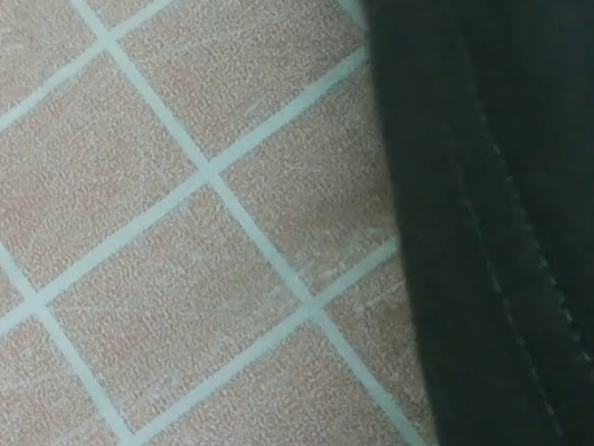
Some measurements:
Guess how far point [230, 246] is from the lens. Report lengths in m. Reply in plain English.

The camera depth at point [230, 246] is 0.259 metres.

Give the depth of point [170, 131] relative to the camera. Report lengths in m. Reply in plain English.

From the viewpoint of this photo, point [170, 131] is 0.268 metres away.

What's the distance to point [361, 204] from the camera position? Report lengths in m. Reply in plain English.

Along the camera's viewing axis, point [361, 204] is 0.257 metres out.

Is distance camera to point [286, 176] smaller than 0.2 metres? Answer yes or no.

No.

